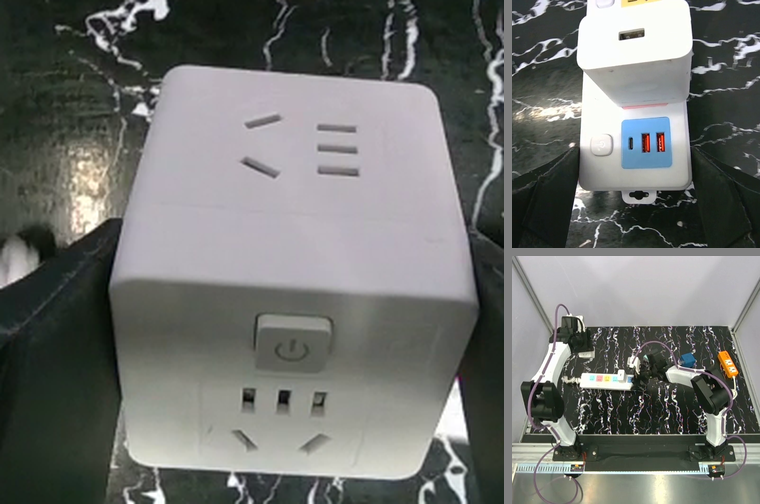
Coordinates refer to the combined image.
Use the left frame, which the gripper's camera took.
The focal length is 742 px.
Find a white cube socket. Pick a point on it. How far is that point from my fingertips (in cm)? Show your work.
Where the fingertips would meet: pixel (296, 245), depth ≈ 14.9 cm
White cube socket: pixel (294, 258), depth ≈ 11.6 cm
Forward = object depth − fingertip depth = 11.6 − 14.9 = -3.3 cm
Right of the fingertips ≈ 0.0 cm
Down from the fingertips ≈ -0.2 cm
Total distance = √(forward² + right² + down²) = √((-3.3)² + 0.0² + (-0.2)²) = 3.3 cm
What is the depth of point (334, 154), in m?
0.133
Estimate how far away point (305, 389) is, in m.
0.126
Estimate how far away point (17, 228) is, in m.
0.322
